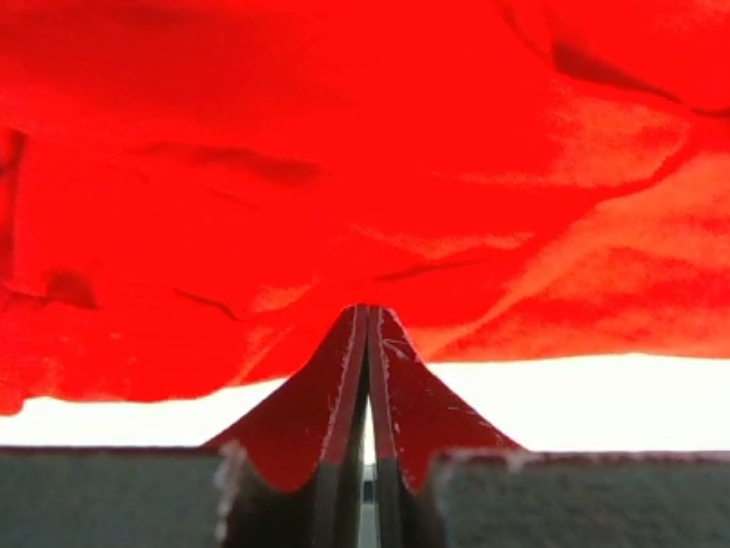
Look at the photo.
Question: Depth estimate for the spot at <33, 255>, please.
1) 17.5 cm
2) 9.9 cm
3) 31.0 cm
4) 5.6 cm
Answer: 1

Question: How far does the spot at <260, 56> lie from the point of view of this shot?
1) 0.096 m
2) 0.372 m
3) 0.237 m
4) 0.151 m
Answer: 4

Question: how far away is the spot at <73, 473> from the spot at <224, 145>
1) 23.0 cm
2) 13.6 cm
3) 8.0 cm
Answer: 2

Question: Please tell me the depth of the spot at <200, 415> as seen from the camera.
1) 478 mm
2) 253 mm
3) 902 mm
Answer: 2

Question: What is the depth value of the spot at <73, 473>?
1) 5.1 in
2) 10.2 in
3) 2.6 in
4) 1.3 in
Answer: 4

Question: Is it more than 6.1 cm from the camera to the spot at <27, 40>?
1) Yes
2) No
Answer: 1

